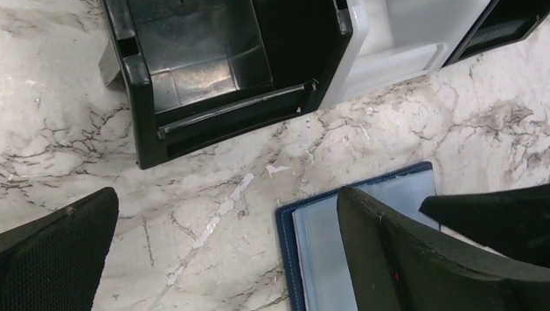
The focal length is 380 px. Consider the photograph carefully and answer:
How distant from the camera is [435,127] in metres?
0.353

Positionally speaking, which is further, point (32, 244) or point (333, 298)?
point (333, 298)

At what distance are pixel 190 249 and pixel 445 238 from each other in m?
0.183

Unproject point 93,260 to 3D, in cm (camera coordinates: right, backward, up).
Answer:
(-5.9, -12.0, -3.5)

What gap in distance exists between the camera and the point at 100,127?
0.214m

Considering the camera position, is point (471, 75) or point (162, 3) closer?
point (162, 3)

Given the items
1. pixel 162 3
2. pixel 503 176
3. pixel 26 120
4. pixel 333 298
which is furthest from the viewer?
pixel 503 176

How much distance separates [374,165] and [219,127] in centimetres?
15.8

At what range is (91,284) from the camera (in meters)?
0.119

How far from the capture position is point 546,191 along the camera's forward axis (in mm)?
235

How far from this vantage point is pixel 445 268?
0.075 m

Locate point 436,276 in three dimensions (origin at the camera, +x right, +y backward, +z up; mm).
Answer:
(32, -78, -24)

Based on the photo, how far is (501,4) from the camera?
13.35 inches

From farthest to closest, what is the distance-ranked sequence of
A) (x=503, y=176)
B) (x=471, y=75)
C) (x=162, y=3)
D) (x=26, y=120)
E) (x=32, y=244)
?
1. (x=503, y=176)
2. (x=471, y=75)
3. (x=162, y=3)
4. (x=26, y=120)
5. (x=32, y=244)

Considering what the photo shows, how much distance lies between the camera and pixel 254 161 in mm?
265

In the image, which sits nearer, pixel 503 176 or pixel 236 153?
pixel 236 153

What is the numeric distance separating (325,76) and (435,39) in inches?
4.59

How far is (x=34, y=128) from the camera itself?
7.77 inches

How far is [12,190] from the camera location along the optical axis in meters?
0.194

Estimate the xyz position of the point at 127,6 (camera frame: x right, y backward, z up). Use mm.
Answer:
(-59, -146, 60)

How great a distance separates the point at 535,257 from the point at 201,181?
216mm

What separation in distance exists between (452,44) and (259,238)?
0.653 ft

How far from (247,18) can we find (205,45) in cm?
3.7
